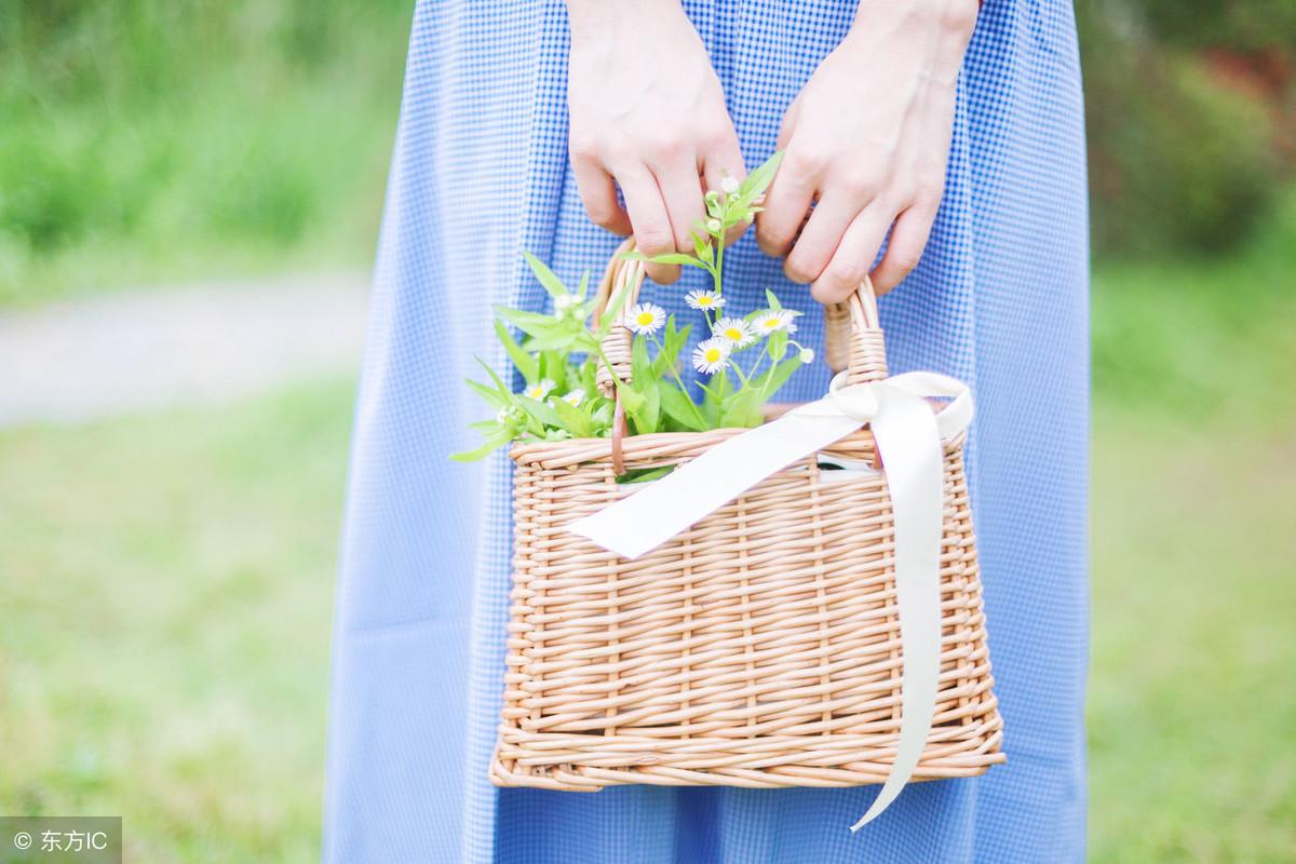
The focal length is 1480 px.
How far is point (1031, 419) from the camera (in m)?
0.849
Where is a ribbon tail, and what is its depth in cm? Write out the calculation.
Location: (913, 571)
Opposite edges: (886, 809), (913, 396)
Size in pixels = √((913 - 886)² + (809 - 396)²) = 414 px
Real size ≈ 19.1 cm
Depth = focal length · real size / size in pixels = 1480 · 19.1 / 414 = 68.3 cm
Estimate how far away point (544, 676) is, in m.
0.689
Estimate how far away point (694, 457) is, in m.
0.681
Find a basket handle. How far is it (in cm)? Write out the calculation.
Location: (620, 333)
Opposite edges: (609, 397), (630, 238)
Size in pixels = √((630 - 609)² + (397 - 238)²) = 160 px
Real size ≈ 7.8 cm
Depth = focal length · real size / size in pixels = 1480 · 7.8 / 160 = 72.2 cm
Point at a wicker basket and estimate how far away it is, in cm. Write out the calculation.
Location: (732, 619)
Opposite edges: (511, 623), (981, 611)
Size in pixels = √((981 - 511)² + (623 - 611)²) = 470 px
Real size ≈ 21.9 cm
Depth = focal length · real size / size in pixels = 1480 · 21.9 / 470 = 69.0 cm
